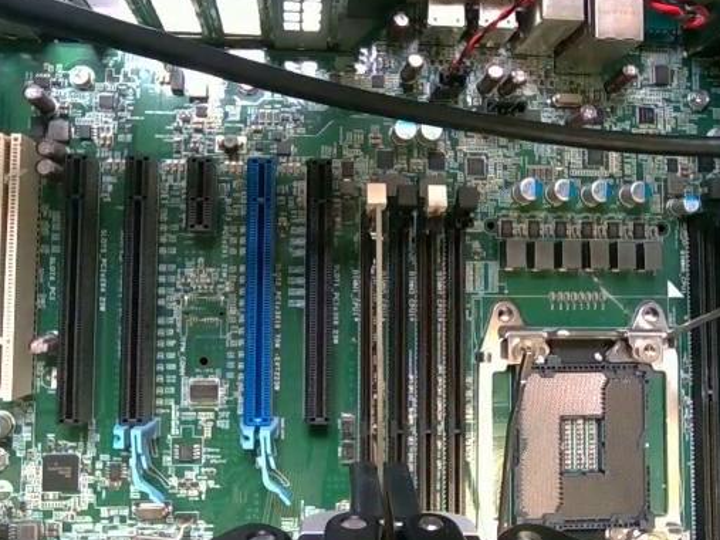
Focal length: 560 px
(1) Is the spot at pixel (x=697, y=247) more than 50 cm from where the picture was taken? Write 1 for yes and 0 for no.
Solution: 0
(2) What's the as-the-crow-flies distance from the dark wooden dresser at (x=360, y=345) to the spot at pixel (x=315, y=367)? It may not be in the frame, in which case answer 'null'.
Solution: null
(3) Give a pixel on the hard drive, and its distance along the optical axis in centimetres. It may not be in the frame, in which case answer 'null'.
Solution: null
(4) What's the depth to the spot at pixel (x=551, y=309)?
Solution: It's roughly 20.8 cm from the lens.
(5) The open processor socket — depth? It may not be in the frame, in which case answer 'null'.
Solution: Approximately 20.6 cm.
